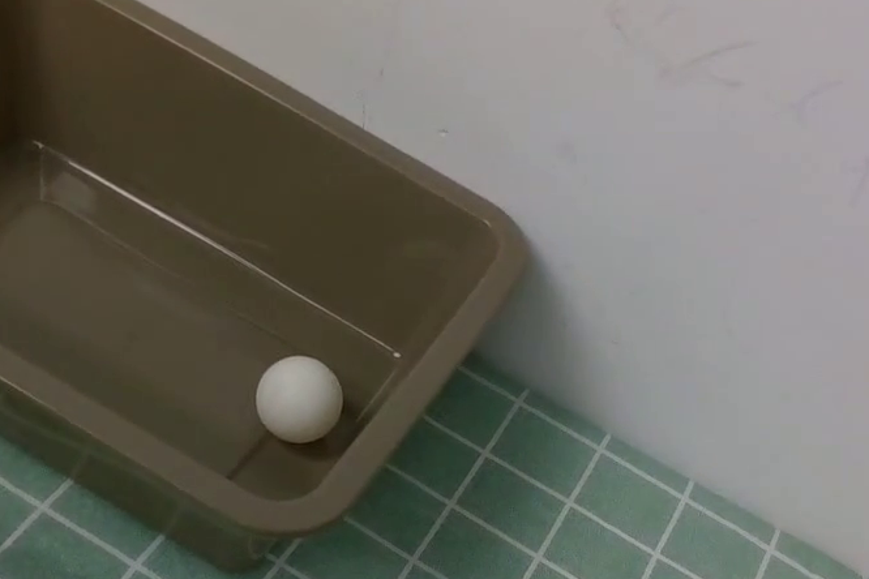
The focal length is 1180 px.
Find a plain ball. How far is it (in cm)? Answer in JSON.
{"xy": [298, 393], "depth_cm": 53.3}
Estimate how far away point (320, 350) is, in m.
0.600
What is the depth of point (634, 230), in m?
0.539
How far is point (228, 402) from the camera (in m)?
0.565
